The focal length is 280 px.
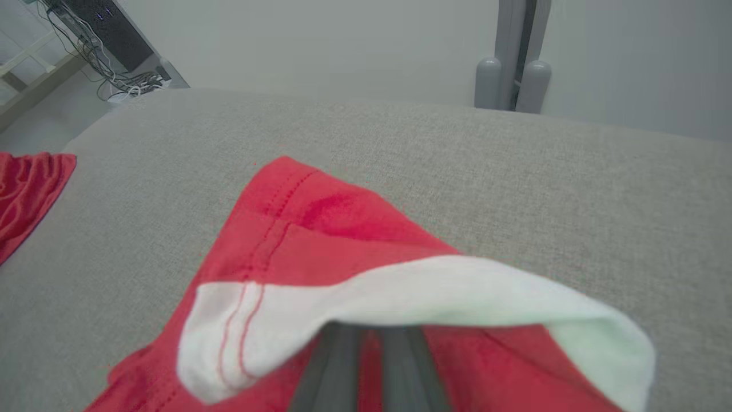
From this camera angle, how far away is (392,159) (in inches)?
7.93

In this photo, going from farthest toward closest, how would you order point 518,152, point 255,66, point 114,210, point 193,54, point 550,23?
point 193,54, point 255,66, point 550,23, point 114,210, point 518,152

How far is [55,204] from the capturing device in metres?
0.284

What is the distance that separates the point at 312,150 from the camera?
227mm

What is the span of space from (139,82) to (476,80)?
1.625 meters

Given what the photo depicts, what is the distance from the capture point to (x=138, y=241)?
0.687 feet

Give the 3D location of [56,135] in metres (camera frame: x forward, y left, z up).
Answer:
(1.443, 1.684, 0.511)

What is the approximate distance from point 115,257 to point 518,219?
27.7 centimetres

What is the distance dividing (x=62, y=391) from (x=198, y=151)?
0.670 ft

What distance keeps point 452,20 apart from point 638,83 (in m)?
0.278

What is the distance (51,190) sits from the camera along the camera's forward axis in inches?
11.69

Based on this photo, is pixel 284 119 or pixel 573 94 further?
pixel 573 94

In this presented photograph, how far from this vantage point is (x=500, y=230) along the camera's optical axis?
0.492 feet

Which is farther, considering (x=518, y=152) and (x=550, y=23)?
(x=550, y=23)

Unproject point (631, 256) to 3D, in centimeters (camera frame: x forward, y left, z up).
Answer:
(13.0, -12.4, -1.3)

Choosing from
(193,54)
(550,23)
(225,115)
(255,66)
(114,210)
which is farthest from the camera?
(193,54)

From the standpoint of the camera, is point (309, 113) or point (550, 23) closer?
point (309, 113)

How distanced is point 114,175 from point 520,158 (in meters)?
0.373

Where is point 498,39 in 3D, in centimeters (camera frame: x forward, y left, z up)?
(42.0, -19.8, 28.9)

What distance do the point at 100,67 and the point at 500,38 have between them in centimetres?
195.4

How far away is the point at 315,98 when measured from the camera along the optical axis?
28.9cm

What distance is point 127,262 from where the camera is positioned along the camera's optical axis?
20.0cm

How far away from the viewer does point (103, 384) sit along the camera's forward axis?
15.3 centimetres
